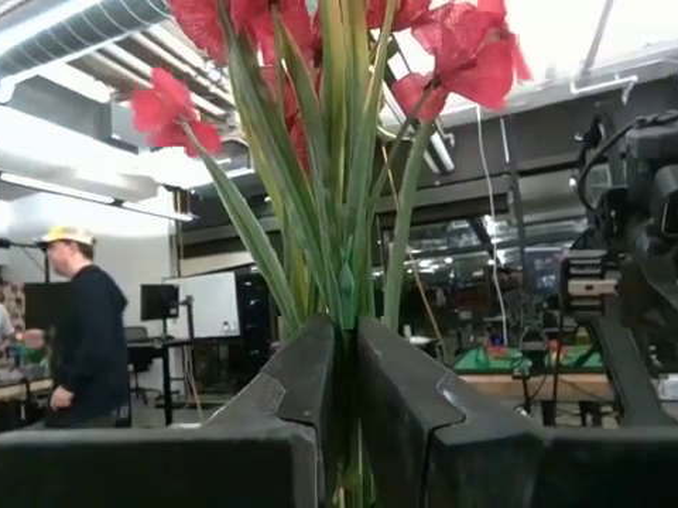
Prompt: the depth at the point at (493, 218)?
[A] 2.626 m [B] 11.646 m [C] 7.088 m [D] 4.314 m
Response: [D]

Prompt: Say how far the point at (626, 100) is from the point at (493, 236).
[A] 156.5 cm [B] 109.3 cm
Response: [A]

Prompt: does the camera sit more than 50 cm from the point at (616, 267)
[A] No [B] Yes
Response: [A]

